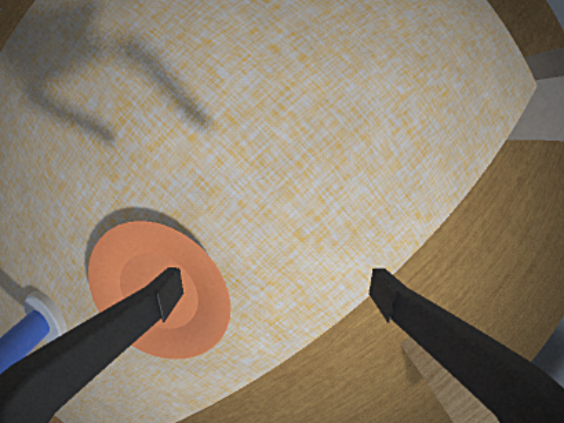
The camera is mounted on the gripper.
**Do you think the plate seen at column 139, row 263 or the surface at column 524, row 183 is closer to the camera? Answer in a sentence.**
Between the plate seen at column 139, row 263 and the surface at column 524, row 183, the one closer to the camera is the plate seen at column 139, row 263.

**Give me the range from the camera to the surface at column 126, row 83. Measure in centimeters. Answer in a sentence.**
The surface at column 126, row 83 sits 20.0 centimeters from the camera.

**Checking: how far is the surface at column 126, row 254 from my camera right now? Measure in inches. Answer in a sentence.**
From the lens, the surface at column 126, row 254 is about 8.9 inches away.

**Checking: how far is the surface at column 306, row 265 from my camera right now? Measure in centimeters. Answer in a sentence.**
Measured from the camera, the surface at column 306, row 265 is 25.2 centimeters away.

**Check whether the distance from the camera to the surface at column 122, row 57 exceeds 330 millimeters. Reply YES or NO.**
NO

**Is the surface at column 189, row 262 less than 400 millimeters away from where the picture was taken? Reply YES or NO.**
YES

